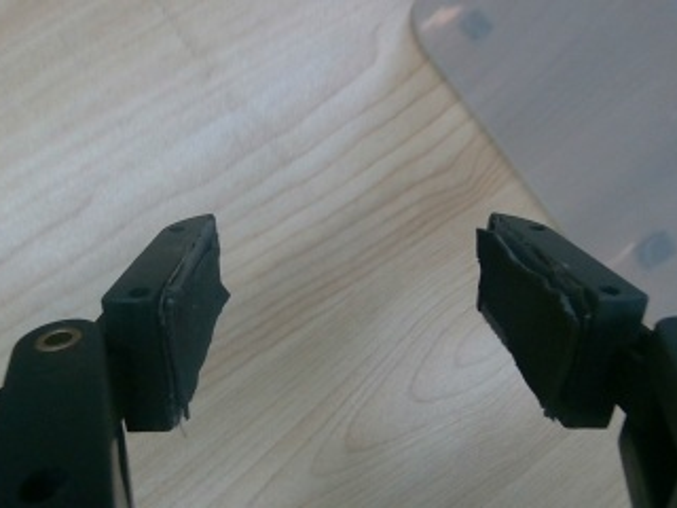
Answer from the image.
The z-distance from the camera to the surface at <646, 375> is three inches.
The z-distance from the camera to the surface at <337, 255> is seven inches.
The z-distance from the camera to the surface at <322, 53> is seven inches.
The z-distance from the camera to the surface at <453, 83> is seven inches.
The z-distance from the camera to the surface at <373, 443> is seven inches.
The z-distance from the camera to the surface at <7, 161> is seven inches.
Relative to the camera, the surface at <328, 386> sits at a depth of seven inches.
